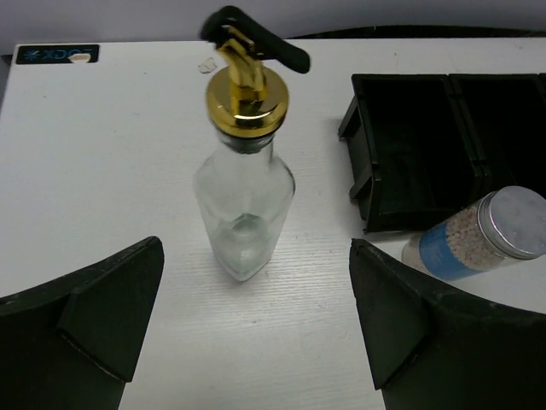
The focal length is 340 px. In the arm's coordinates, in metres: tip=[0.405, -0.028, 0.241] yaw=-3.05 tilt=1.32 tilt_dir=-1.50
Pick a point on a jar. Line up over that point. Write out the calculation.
Jar: at (497, 232)
Spot straight below the gripper: (243, 314)
Gap right in the picture ≈ 0.188 m
Gap up in the picture ≈ 0.041 m
Picture right, in the arm's axes = (cos(yaw), sin(yaw)) = (cos(-3.05), sin(-3.05)) = (-0.996, -0.091)
Picture up, in the arm's axes = (-sin(yaw), cos(yaw)) = (0.091, -0.996)
Move = gap right · picture right + gap up · picture up = 0.188 · (-0.996, -0.091) + 0.041 · (0.091, -0.996) = (-0.184, -0.058) m
Goal = tip + move = (0.405, -0.028) + (-0.184, -0.058) = (0.221, -0.086) m
Length of the move = √((-0.184)² + (-0.058)²) = 0.193 m
Lined up already (within 0.02 m)? 0.193 ≥ 0.02, so no
